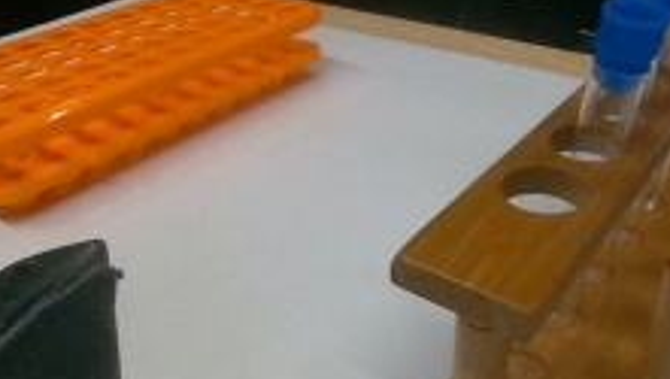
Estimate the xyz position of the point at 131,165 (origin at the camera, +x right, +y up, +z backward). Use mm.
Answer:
(-113, 13, -378)

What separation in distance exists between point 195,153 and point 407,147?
0.121 meters

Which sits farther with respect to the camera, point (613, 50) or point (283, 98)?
point (283, 98)

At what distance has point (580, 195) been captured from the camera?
6.67 inches

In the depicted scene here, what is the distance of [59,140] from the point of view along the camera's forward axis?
359 mm

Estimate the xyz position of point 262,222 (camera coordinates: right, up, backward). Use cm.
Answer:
(-3.4, -1.6, -31.8)

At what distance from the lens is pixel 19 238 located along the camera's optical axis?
1.063 ft

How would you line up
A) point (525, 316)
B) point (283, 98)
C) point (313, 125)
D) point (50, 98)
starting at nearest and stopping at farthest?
point (525, 316) < point (50, 98) < point (313, 125) < point (283, 98)

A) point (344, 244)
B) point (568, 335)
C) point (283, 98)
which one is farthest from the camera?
point (283, 98)

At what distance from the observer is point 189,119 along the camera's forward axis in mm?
394

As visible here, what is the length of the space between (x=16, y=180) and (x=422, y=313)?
208 mm

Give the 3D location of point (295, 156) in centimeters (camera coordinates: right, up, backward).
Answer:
(-2.2, 1.8, -37.3)

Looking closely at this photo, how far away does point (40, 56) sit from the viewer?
0.403 meters

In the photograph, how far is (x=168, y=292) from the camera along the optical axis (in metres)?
0.279

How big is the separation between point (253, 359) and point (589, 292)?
0.126 m

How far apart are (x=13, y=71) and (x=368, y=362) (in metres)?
0.271

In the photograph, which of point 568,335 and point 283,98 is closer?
point 568,335

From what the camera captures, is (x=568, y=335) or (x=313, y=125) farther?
(x=313, y=125)

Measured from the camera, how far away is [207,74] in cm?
42.3

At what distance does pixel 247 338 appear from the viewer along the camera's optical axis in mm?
251

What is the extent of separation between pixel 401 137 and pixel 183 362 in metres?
0.192

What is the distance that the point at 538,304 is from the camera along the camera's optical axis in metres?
0.131

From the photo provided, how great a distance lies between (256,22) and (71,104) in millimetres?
137
